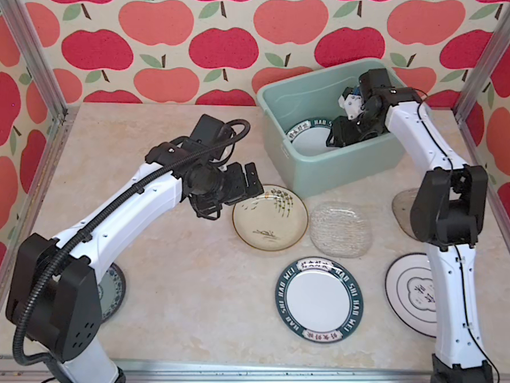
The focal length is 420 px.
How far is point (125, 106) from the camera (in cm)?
123.9
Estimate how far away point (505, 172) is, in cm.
106.7
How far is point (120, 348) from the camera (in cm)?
82.4
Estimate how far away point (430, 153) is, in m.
0.684
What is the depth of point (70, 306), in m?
0.442
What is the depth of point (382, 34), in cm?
109.8
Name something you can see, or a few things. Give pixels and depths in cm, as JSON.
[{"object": "clear glass plate", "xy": [342, 229], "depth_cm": 98.8}]
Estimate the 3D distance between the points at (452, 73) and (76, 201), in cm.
107.0
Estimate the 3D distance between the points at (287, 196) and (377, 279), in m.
0.273
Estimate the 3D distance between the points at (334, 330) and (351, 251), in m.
0.187
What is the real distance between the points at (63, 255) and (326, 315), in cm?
59.0
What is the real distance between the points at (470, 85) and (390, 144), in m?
0.450
